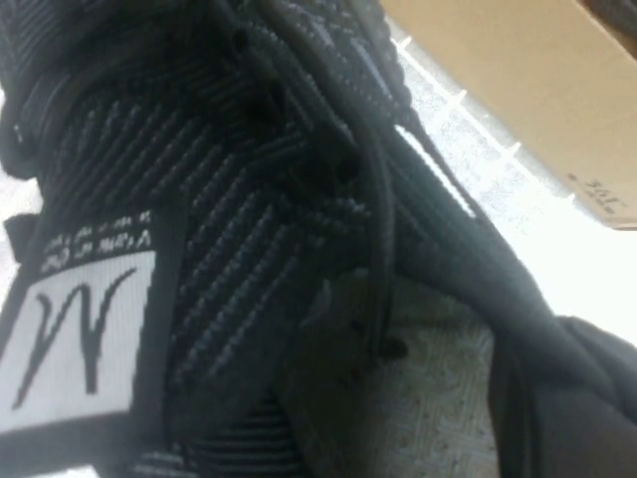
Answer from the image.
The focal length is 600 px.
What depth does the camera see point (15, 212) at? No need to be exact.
approximately 34 cm
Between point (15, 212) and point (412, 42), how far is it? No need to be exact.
approximately 26 cm
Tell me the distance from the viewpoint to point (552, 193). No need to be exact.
approximately 39 cm
